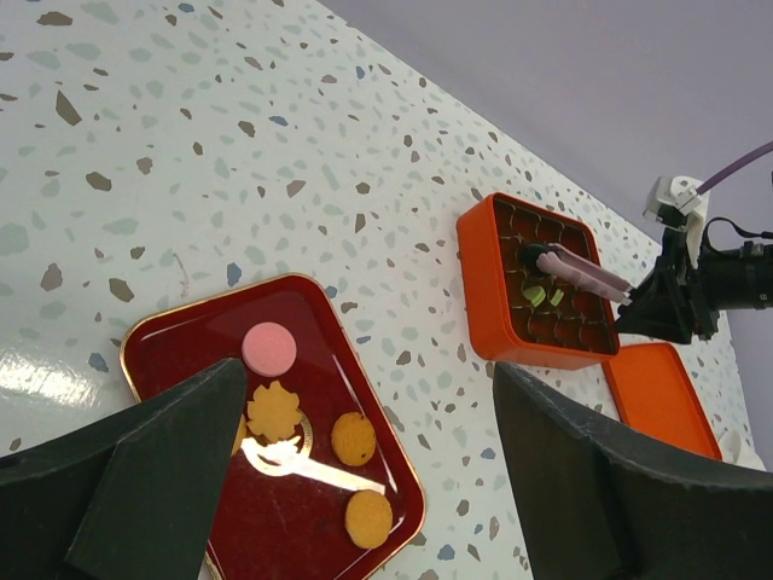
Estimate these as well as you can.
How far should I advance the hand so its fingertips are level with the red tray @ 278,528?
19 millimeters
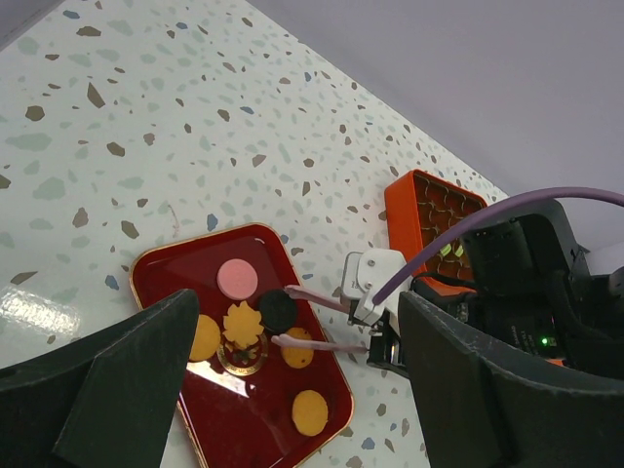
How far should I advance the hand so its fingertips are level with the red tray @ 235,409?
36 millimeters
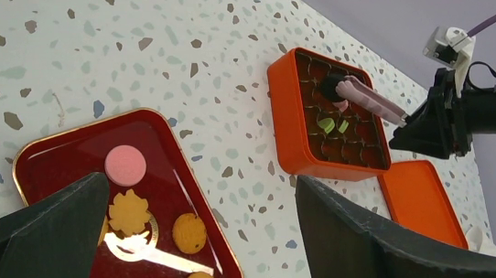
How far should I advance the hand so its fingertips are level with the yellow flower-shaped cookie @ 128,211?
92 millimeters
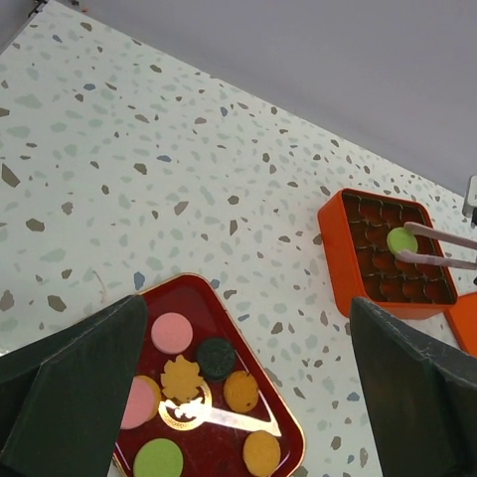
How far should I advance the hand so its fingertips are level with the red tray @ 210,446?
23 millimeters
